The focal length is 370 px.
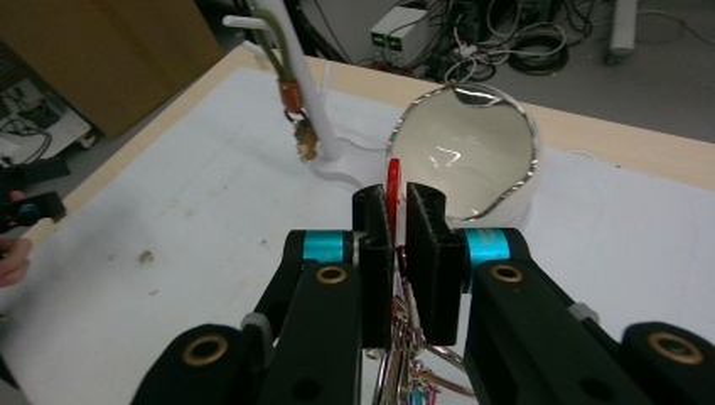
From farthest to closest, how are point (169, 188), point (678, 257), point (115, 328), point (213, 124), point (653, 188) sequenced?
point (213, 124)
point (169, 188)
point (115, 328)
point (653, 188)
point (678, 257)

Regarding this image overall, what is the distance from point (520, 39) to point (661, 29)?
49.1cm

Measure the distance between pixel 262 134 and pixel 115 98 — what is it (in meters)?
1.568

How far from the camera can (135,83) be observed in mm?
1723

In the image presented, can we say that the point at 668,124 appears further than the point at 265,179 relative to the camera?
Yes

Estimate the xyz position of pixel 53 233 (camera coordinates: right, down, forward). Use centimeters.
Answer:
(-42.8, 4.5, 51.1)

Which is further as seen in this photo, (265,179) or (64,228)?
(64,228)

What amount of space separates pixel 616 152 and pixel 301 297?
44.6 cm

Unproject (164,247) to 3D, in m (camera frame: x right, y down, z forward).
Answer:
(-0.237, 0.056, 0.448)

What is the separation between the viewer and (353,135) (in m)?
0.481

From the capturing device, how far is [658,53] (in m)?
1.305

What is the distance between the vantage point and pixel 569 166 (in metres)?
0.381

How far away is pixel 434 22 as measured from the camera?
1.651 metres

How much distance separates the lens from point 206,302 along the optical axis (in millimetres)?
388

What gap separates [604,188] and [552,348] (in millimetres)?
378

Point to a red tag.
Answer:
(392, 181)

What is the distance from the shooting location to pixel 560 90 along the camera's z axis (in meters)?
1.317

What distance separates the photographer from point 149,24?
1.642 meters
